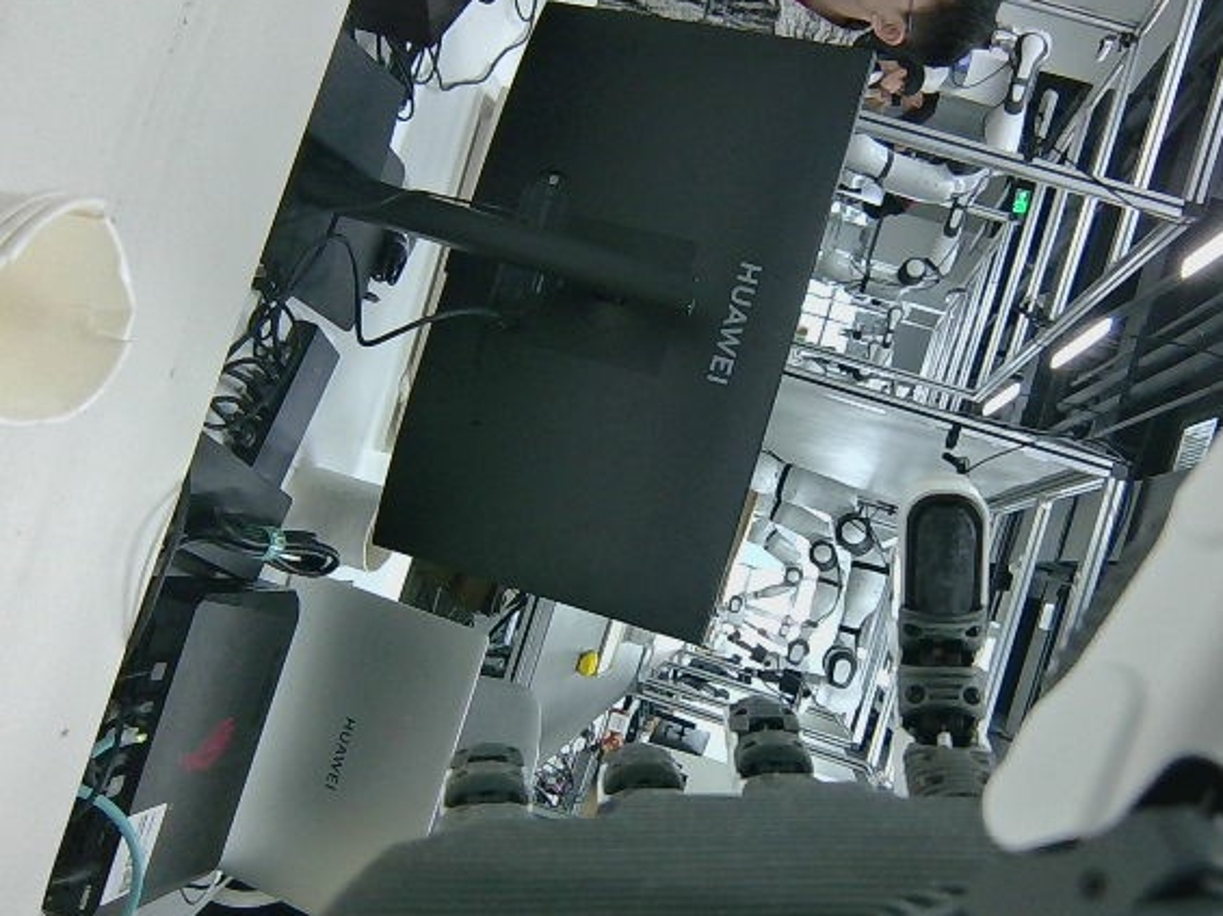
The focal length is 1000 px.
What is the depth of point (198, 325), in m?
0.63
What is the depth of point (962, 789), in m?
0.19
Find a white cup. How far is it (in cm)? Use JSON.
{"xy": [55, 304], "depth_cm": 38.4}
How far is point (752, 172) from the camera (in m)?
0.85
